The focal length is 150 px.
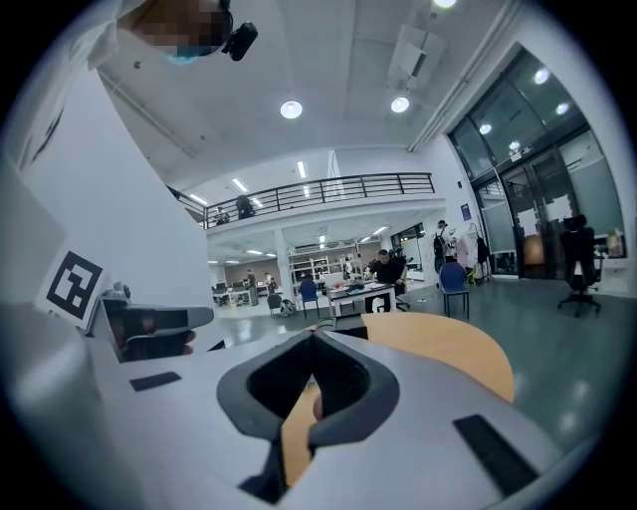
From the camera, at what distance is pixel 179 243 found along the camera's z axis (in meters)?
1.678

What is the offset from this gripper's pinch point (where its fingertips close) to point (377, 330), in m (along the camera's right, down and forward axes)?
(0.327, 0.357, 0.631)

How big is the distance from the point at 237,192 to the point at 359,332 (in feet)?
23.784

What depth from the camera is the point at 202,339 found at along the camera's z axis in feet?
5.525

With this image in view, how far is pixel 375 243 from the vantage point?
6.842 m

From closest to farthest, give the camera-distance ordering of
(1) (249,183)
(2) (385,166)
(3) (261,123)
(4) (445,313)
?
1. (4) (445,313)
2. (3) (261,123)
3. (2) (385,166)
4. (1) (249,183)

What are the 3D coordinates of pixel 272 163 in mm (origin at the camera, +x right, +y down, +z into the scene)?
(-1751, -3423, 5034)

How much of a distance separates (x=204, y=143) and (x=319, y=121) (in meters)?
3.713

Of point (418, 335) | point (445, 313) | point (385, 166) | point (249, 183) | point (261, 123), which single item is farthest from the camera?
point (249, 183)

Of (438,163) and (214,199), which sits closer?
(438,163)

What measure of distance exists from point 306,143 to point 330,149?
0.827 m

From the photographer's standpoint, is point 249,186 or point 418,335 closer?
point 418,335

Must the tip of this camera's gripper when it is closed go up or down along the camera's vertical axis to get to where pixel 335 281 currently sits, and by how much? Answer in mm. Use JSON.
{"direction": "down", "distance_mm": 415}

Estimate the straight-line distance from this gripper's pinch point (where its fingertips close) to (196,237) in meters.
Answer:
2.848

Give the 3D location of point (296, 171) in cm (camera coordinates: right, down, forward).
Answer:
(-93.6, -342.8, 572.5)

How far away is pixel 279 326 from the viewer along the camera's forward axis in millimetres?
2924

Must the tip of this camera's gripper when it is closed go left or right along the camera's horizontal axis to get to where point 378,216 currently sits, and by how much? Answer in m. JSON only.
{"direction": "right", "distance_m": 1.756}

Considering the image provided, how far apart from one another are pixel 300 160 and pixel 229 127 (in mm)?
2710

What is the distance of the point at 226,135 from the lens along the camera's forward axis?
11.367ft

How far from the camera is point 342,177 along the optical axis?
4129 millimetres

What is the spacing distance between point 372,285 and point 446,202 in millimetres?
4275

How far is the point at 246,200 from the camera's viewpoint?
415.2cm

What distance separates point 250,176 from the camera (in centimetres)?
538.7

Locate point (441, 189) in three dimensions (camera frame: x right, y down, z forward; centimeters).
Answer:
(392.2, -208.0, 381.0)

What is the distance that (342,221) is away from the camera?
4.172m

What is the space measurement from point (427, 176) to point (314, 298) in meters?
5.356

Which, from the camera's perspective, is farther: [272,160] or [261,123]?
[272,160]
